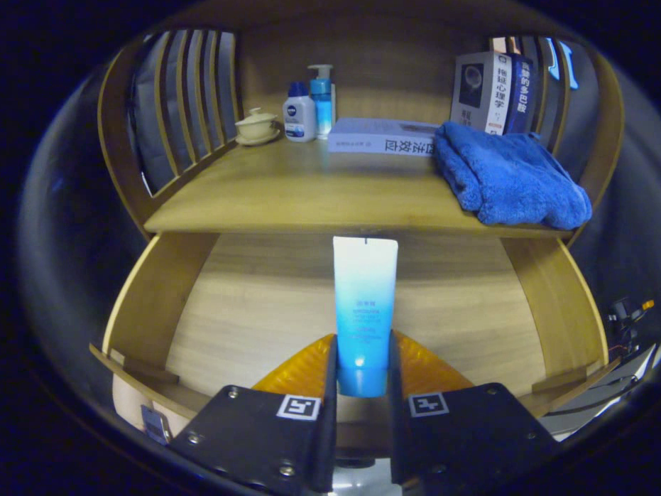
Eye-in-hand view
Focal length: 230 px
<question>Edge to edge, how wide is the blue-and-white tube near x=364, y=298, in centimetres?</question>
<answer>3.2</answer>
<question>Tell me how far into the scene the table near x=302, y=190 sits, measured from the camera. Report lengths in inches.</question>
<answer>9.1</answer>
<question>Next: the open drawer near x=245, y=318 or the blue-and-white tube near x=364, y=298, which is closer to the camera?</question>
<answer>blue-and-white tube</answer>
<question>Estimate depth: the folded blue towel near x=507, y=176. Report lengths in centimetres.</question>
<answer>16.7</answer>
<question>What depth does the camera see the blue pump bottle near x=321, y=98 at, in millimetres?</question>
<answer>326</answer>
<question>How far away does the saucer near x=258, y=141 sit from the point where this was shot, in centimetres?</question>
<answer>35.7</answer>
